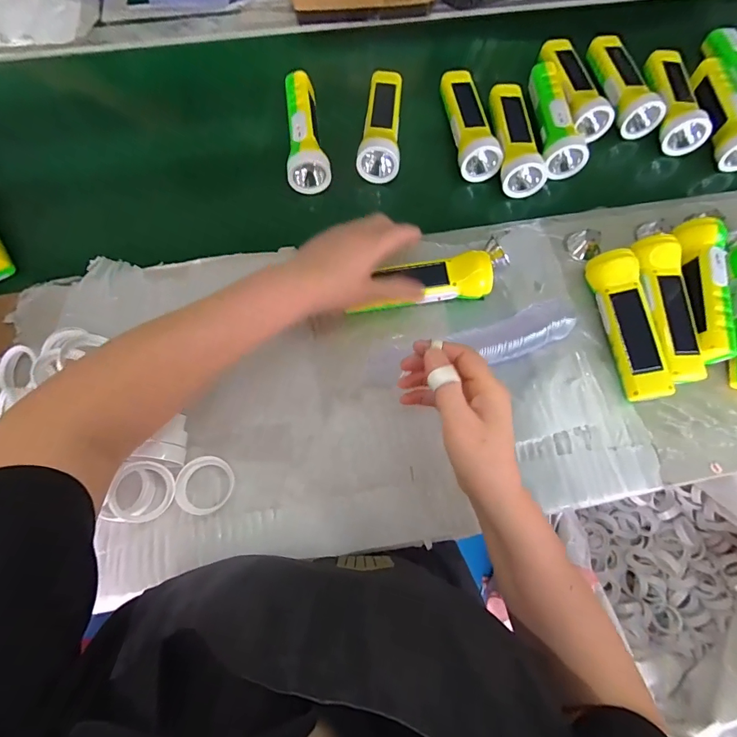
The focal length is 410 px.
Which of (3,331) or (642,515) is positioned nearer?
(3,331)

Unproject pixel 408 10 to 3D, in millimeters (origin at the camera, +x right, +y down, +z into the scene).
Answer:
(55, -486, 551)

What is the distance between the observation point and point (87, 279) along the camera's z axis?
453 millimetres

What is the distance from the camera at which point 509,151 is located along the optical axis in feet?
1.59

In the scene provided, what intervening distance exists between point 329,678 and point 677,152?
65.4cm

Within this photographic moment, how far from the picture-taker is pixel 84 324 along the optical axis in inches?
17.07

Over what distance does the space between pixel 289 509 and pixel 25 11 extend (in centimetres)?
75.5

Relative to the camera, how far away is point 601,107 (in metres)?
0.48

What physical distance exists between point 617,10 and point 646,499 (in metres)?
0.79

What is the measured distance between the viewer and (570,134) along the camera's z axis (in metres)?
0.48

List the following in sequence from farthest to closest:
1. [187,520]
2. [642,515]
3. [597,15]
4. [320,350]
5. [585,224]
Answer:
[642,515]
[597,15]
[585,224]
[320,350]
[187,520]

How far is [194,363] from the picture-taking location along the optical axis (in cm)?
31.2

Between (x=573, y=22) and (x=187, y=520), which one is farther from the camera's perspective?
(x=573, y=22)

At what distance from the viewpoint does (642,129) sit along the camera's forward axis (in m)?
0.51

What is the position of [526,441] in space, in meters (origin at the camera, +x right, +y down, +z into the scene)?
(0.163, 0.075, 0.416)

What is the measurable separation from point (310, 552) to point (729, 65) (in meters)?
0.75

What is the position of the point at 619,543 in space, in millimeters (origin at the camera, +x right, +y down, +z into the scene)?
(489, 341, 791)

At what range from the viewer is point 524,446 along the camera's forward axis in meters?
0.41

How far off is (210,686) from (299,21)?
0.72 meters

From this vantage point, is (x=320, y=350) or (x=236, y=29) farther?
(x=236, y=29)

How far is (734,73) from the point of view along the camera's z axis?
0.50 metres

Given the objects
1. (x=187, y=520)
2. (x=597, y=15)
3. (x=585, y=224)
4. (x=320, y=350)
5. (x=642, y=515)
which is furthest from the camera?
(x=642, y=515)

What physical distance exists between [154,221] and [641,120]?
742 millimetres
